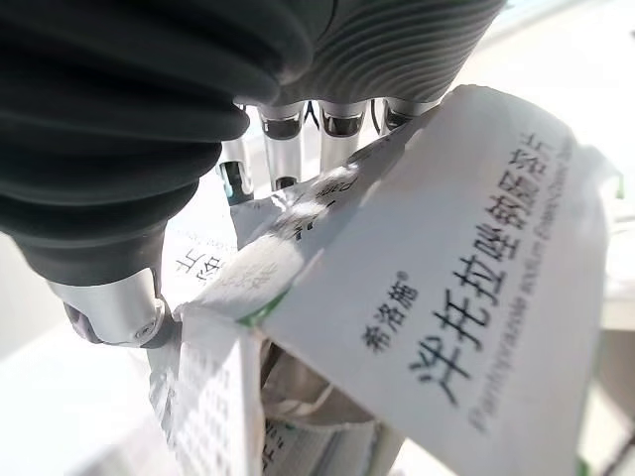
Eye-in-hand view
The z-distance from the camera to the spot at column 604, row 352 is 82.9 centimetres.
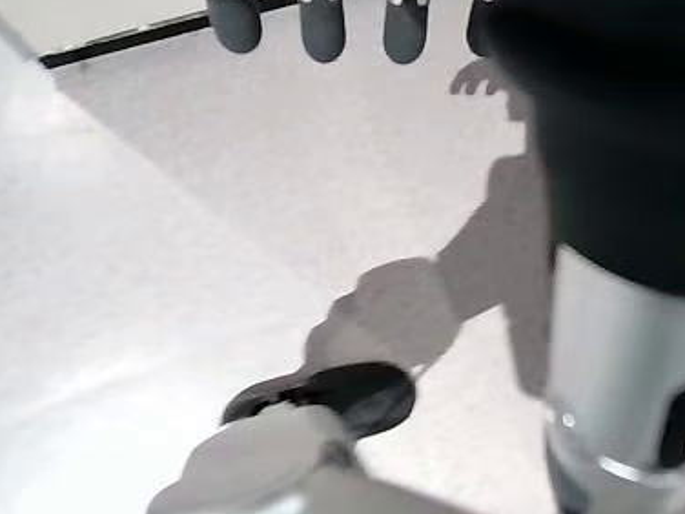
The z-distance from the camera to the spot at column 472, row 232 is 60.2 centimetres.
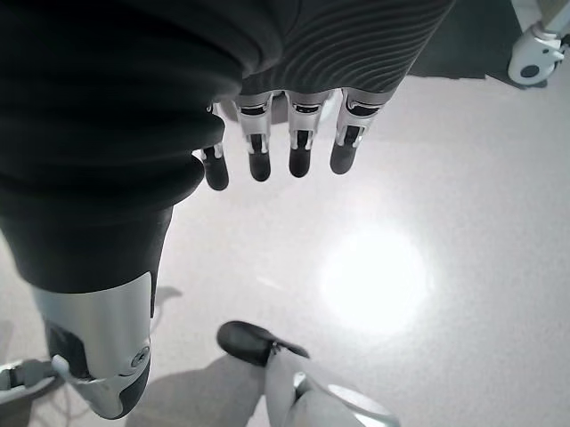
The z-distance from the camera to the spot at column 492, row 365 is 53.2 centimetres.
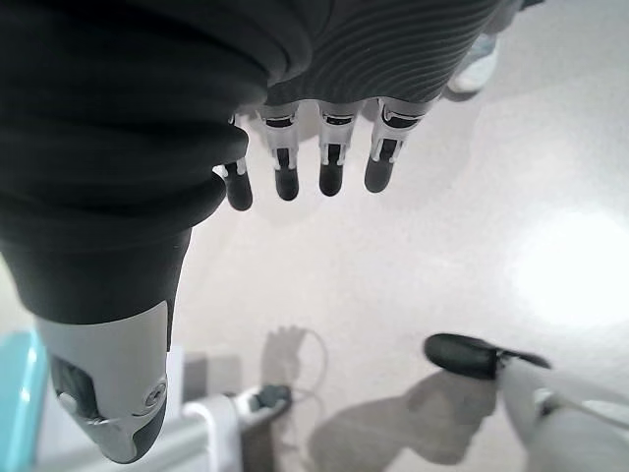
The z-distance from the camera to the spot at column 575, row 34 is 53.5 centimetres.
